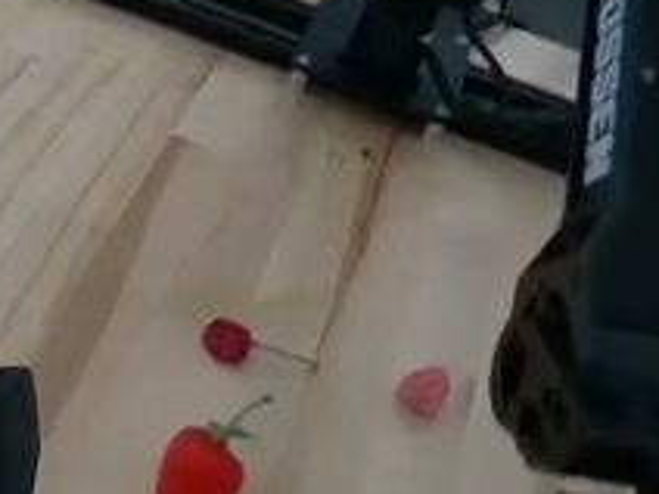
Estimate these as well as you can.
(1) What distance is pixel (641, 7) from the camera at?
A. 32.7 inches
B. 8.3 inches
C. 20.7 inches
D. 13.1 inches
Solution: D
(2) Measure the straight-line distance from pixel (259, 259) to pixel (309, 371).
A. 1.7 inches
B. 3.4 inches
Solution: B
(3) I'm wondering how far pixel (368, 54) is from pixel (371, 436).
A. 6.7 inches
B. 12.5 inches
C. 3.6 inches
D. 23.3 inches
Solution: B
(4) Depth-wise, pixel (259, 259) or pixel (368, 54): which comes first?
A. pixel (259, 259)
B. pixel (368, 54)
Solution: A
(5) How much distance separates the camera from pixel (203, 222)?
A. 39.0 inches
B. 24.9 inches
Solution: B
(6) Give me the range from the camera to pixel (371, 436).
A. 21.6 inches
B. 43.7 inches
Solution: A
